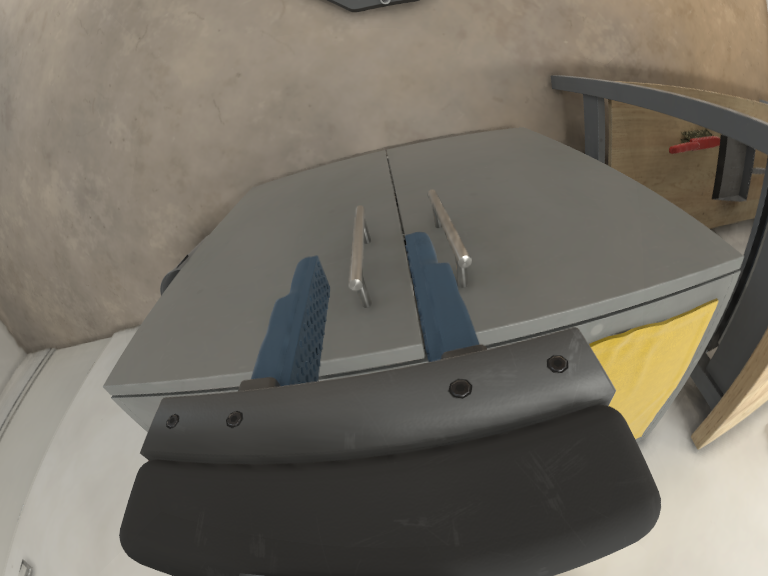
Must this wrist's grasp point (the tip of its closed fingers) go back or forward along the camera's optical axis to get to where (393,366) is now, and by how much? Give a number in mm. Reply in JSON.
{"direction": "forward", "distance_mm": 117}

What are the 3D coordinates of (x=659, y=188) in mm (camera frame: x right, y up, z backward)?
(836, 302, -726)

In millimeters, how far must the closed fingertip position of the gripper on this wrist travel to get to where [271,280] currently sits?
277

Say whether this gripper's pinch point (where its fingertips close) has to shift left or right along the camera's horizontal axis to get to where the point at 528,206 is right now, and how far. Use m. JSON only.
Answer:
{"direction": "right", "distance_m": 0.201}

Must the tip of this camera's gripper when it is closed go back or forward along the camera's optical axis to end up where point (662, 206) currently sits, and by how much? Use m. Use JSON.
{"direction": "forward", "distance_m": 0.180}

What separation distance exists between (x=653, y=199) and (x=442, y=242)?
1.082 ft

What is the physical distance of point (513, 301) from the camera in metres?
0.270

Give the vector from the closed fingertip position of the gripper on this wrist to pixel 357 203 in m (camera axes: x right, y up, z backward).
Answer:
(-0.036, 0.130, -0.387)

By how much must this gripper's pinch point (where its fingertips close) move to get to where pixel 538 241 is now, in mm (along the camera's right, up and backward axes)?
(178, 39, -180)

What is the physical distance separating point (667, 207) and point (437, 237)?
33.8cm

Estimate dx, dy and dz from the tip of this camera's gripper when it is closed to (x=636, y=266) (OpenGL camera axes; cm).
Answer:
(25.9, 0.9, -10.7)

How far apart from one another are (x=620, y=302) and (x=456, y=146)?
0.594 meters

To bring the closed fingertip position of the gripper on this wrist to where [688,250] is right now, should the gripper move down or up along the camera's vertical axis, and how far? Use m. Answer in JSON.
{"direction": "up", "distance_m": 0.030}

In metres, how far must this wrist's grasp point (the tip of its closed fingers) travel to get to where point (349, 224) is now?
0.336

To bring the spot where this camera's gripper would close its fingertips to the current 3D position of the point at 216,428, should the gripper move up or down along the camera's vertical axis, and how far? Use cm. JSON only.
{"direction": "down", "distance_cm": 4.4}

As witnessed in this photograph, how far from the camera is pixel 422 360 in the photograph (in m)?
0.269

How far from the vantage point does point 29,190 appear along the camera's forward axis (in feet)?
2.684

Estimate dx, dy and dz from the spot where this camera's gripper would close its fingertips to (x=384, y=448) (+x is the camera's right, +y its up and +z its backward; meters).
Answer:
(0.009, -0.041, 0.099)

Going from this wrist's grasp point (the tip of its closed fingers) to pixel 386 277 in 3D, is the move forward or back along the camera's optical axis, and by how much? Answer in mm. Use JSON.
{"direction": "forward", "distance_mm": 190}

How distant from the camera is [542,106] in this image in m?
0.829
